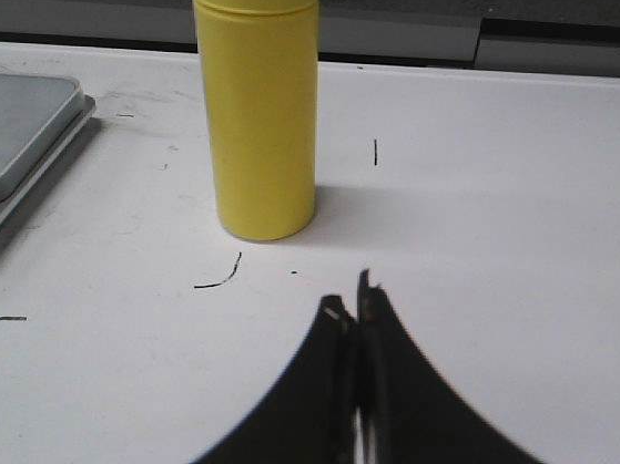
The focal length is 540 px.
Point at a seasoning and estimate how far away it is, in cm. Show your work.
Location: (261, 99)
Edges: (205, 88), (318, 84)
Size in pixels = sqrt((318 - 205)**2 + (88 - 84)**2) = 113 px
True size ~ 5.9 cm
Depth = focal length * true size / size in pixels = 540 * 5.9 / 113 = 28.2 cm
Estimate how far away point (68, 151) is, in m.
0.41
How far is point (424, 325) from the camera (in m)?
0.29
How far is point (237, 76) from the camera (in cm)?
27.0
